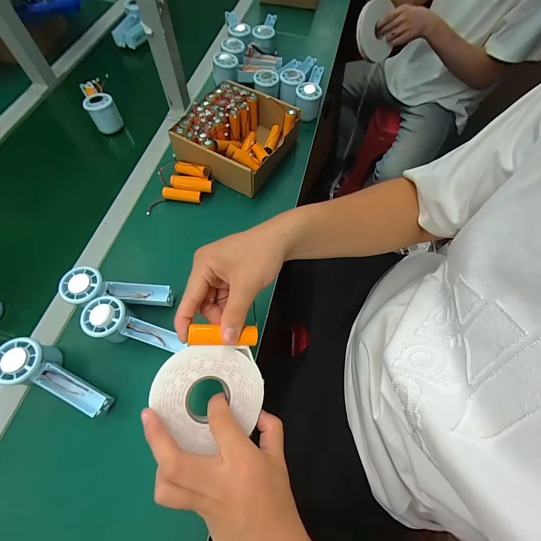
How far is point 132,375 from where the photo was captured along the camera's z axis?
0.405 metres

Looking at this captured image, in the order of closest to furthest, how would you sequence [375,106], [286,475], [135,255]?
[286,475] < [135,255] < [375,106]

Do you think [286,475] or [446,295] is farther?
[446,295]

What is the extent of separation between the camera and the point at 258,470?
242 mm

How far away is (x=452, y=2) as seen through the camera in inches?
34.37

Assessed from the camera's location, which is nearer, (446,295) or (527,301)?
(527,301)

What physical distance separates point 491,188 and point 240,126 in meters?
0.461

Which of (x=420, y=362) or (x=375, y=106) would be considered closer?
(x=420, y=362)

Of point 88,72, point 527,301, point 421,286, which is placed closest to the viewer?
point 527,301

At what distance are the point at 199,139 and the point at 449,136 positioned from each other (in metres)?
0.969

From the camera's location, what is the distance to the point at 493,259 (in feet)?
0.866

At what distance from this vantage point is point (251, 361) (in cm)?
29.7

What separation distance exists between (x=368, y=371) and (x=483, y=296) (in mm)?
177

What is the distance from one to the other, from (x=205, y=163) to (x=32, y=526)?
0.554 metres

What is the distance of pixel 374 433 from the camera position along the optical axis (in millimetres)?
394

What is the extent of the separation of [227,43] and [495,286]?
2.449 feet

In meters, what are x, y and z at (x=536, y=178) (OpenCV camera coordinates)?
(0.220, -0.076, 0.233)

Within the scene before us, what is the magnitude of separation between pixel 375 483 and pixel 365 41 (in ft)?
3.469

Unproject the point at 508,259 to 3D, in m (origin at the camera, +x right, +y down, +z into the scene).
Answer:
(0.211, -0.010, 0.249)

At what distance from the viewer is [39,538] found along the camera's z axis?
31.7 centimetres

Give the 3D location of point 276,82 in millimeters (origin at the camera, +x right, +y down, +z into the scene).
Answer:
(13, -417, 623)

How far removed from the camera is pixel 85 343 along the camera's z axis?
0.422 meters

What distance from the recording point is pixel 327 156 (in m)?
1.341
